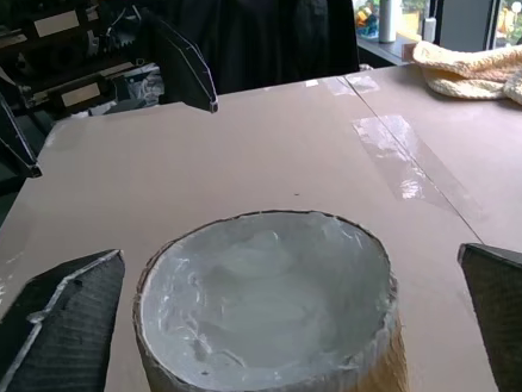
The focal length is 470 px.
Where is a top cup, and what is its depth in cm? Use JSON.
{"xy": [273, 330], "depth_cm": 9.0}
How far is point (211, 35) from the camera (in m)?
1.04
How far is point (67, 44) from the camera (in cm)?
21.8
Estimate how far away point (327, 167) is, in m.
0.45
